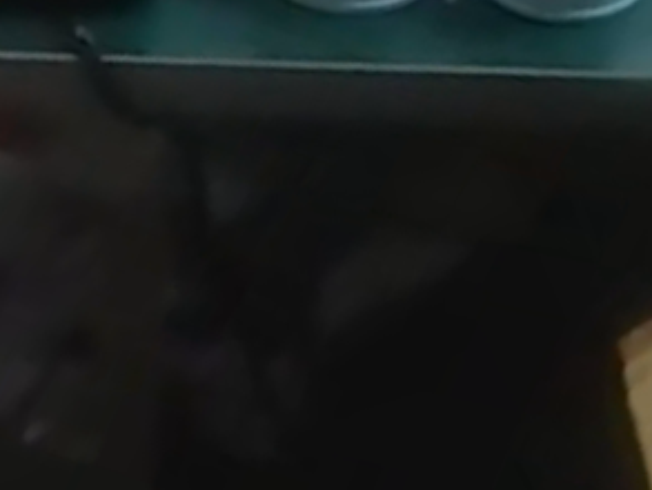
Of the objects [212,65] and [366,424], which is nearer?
[212,65]

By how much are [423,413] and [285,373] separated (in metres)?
0.126

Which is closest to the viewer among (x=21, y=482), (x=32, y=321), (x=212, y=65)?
(x=212, y=65)

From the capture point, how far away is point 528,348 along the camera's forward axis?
1.255 metres

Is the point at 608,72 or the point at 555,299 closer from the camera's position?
the point at 608,72

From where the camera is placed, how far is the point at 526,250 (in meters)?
1.258

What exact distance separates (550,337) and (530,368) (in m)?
0.030

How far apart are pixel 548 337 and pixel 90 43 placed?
2.825 feet

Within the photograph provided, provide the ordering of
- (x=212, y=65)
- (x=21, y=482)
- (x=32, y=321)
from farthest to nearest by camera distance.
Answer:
(x=32, y=321), (x=21, y=482), (x=212, y=65)

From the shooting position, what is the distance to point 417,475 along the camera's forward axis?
1.262m

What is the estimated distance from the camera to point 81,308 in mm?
1418

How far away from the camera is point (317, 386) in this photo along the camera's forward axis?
1.319m

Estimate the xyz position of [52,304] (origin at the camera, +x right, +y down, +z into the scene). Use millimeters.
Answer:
(-254, 55, 1429)

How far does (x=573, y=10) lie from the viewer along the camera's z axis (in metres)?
0.466

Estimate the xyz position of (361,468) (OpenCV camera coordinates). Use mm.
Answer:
(29, 182, 1272)

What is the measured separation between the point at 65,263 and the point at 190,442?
217 millimetres

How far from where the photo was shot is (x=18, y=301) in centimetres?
144.4

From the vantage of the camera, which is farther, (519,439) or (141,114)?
(519,439)

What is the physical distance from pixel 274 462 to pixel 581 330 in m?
0.273

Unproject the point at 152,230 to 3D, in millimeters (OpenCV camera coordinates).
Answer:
(-153, -13, 1367)

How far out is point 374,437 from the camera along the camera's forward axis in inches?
50.54

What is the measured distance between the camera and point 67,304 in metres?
1.420
